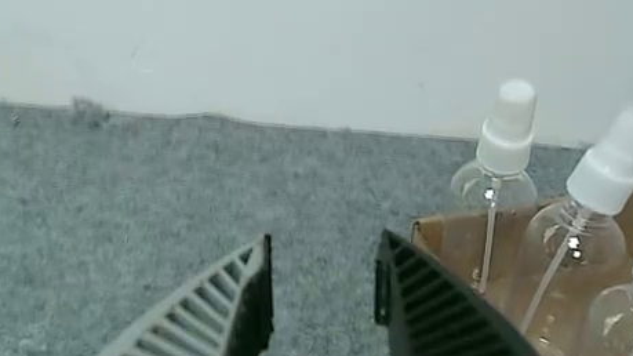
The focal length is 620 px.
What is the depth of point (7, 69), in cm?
63.9
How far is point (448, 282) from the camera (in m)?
0.11
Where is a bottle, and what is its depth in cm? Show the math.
Position in the image: (571, 257)
Endpoints: (550, 205), (626, 257)
Size in pixels = √((626 - 550)² + (257 - 205)²) = 92 px
True size ≈ 4.3 cm
Depth = focal length · true size / size in pixels = 620 · 4.3 / 92 = 29.0 cm
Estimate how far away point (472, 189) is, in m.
0.34
